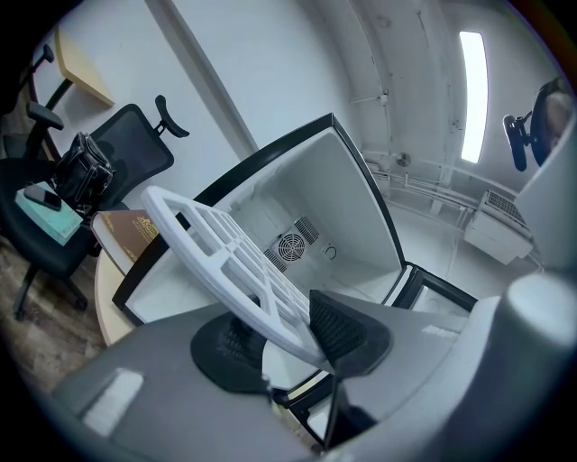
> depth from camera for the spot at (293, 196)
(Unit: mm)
387 mm
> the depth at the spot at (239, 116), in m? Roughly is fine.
0.89 m
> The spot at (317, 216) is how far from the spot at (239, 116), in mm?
1105 mm
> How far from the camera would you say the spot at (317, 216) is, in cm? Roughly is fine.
42 cm
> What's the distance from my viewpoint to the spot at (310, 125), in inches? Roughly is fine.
7 in
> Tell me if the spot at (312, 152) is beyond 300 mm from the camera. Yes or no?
No
